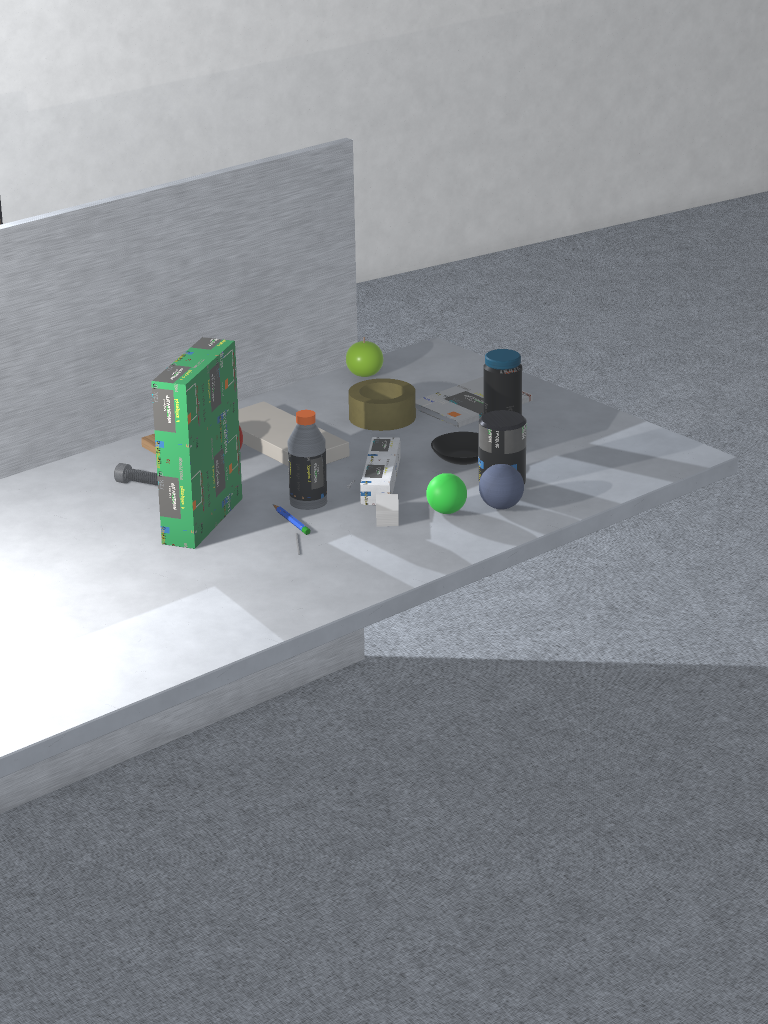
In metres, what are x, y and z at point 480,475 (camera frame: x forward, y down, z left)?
(3.613, -0.057, -0.151)

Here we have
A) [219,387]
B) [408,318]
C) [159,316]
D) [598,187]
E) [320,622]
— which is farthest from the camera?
[598,187]

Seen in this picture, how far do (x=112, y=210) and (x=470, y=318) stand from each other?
263.1 cm

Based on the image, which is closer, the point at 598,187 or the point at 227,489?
the point at 227,489

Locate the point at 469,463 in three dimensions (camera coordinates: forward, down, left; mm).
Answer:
(3680, -77, -136)

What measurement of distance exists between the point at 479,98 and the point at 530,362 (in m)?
1.00

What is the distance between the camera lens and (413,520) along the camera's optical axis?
3514mm

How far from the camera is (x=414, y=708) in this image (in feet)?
14.87

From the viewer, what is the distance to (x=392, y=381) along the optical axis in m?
3.89

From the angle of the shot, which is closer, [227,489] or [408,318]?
[227,489]

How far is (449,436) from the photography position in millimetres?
3748

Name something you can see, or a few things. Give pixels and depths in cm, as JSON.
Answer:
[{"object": "can", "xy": [502, 441], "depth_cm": 356.2}, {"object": "book", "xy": [458, 403], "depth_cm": 389.8}]

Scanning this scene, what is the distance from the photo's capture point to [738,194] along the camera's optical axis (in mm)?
7432

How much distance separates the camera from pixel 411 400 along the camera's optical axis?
3.83m

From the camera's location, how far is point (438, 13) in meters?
6.58

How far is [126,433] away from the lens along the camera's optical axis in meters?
4.12

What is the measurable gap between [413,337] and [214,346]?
115.11 inches

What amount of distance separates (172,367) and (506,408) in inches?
24.70
